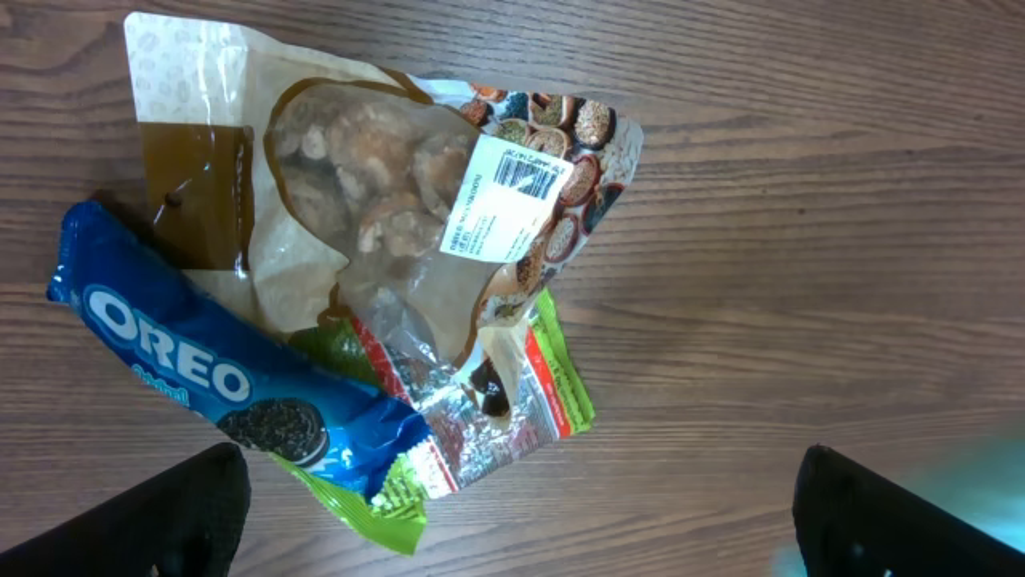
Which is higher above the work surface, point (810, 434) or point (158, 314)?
point (158, 314)
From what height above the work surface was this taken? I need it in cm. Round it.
28
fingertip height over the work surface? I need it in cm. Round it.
21
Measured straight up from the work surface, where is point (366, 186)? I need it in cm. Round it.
5
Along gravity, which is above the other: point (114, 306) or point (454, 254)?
point (454, 254)
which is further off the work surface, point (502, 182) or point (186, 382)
point (502, 182)
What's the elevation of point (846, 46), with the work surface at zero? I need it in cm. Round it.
0
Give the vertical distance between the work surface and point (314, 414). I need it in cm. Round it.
8
